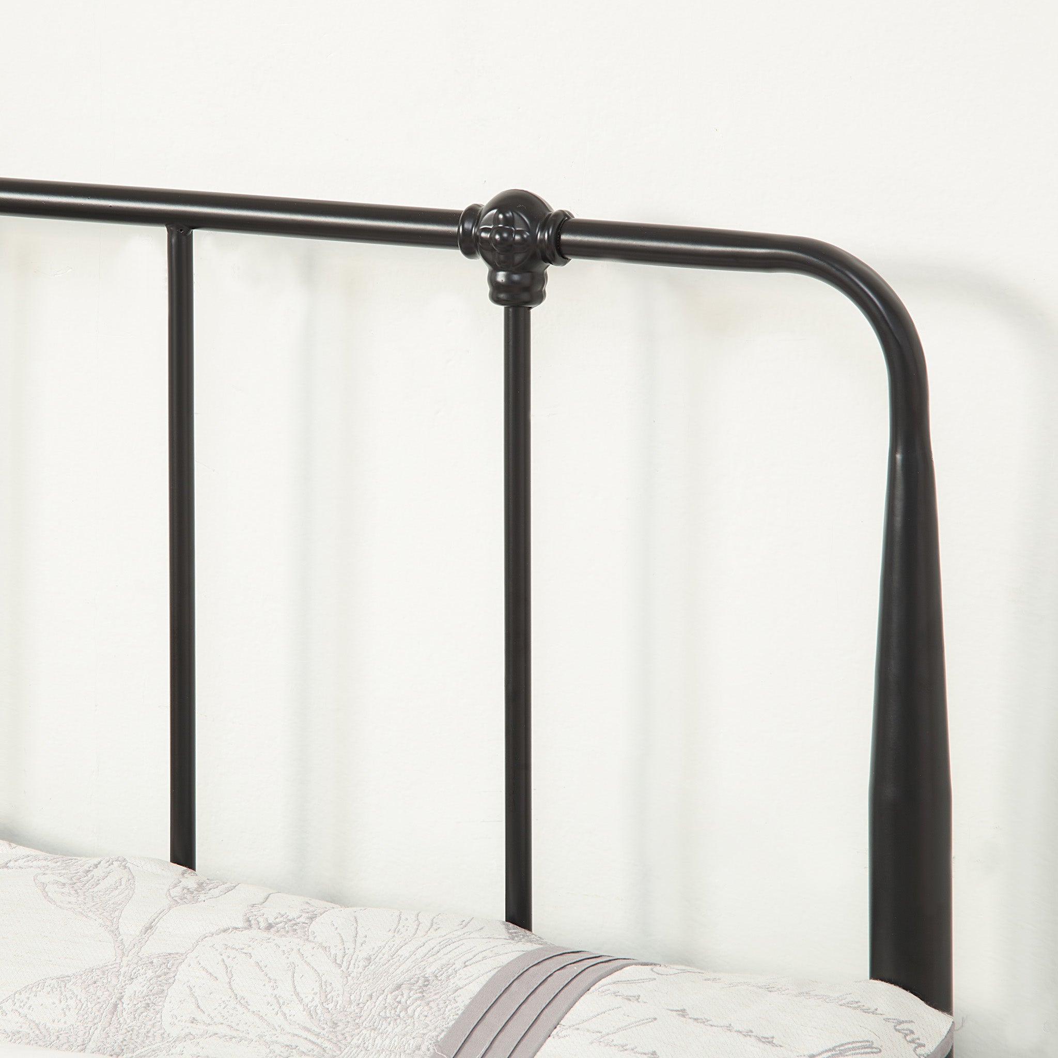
Can you tell me which is farther away, the curved corner post at x=900, y=593 or the metal vertical bar at x=179, y=542?

the metal vertical bar

Is the surface at x=729, y=302 nearer the camera than the surface at x=79, y=256 is?

yes

Find the depth of the ornate joint casting. Measure in m.

approx. 0.812 meters

Need depth of the surface at x=554, y=644 from the camera. Measure in m.

approx. 0.894 meters

